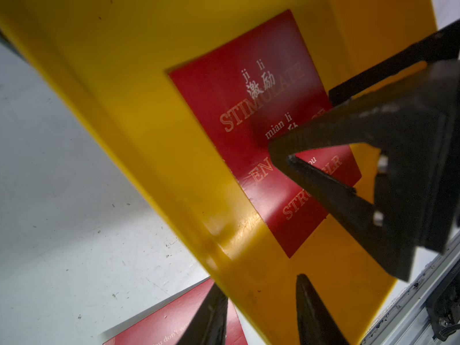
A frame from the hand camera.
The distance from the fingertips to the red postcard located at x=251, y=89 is 104 mm.
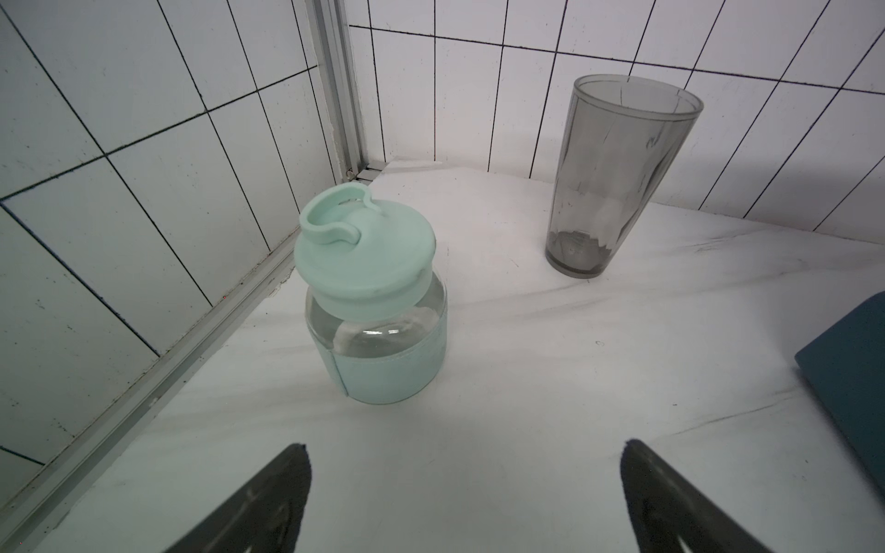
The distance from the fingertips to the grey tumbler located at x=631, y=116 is 193 mm.
